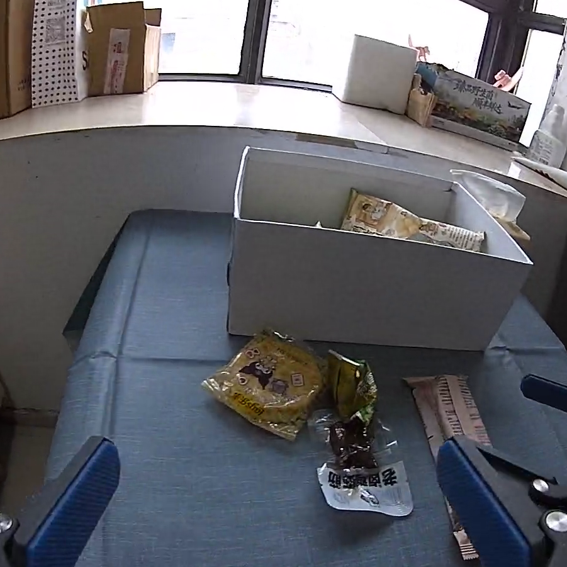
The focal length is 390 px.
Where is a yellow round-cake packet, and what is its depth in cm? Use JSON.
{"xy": [266, 389], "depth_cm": 29.6}
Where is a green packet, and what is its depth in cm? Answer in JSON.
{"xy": [351, 386], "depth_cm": 27.8}
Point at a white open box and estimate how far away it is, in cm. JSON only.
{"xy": [370, 295], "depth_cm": 33.1}
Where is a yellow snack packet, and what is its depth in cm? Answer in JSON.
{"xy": [404, 223], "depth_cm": 42.1}
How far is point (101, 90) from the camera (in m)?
0.642
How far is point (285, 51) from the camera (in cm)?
85.4
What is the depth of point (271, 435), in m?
0.286
